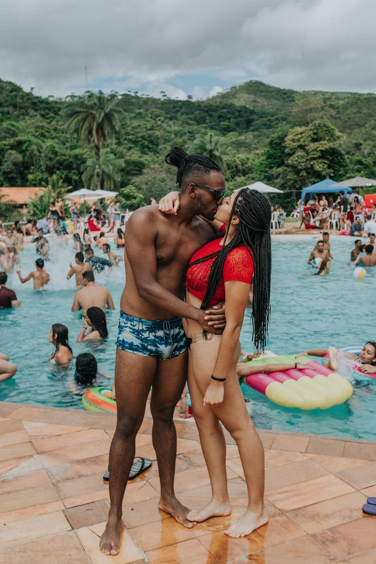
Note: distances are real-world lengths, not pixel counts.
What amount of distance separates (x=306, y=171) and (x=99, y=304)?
3014 cm

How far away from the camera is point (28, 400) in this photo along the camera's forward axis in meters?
6.50

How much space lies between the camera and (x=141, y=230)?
8.07 feet

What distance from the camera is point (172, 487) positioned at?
283 cm

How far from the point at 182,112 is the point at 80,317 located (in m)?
59.8

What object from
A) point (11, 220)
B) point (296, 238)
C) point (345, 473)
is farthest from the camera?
point (11, 220)

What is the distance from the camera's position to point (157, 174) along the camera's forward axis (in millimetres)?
41031

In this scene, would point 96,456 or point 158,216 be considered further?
point 96,456

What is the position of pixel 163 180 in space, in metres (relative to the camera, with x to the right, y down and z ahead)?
(-1.90, -7.77, 39.44)

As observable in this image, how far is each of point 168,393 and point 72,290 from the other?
1009 cm

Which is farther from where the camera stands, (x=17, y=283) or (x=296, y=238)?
(x=296, y=238)

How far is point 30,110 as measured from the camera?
176ft

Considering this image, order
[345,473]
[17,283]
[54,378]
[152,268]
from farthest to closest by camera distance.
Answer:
[17,283]
[54,378]
[345,473]
[152,268]

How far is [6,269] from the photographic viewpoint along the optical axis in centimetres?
1376

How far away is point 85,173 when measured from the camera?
39594 millimetres

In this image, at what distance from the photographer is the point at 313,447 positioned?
3.61m

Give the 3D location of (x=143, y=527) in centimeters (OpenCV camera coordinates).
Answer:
(-23, 129, 272)

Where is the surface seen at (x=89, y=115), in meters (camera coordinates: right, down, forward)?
(-7.32, -12.35, 38.28)

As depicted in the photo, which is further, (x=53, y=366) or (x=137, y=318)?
(x=53, y=366)

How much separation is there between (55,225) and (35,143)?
70.8 ft

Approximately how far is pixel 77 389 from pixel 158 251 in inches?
172

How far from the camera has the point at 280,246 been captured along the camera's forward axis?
1945cm

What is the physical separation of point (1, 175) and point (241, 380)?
134 ft
